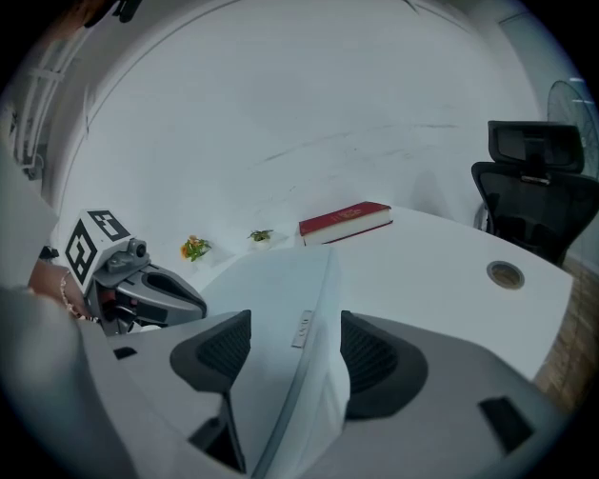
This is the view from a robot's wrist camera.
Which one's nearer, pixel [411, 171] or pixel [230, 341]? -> pixel [230, 341]
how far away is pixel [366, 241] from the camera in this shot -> 0.334 m
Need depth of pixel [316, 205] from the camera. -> 0.527 m
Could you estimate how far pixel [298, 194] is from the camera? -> 0.515 m
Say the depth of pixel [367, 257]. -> 0.277 m
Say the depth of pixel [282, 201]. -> 0.522 m
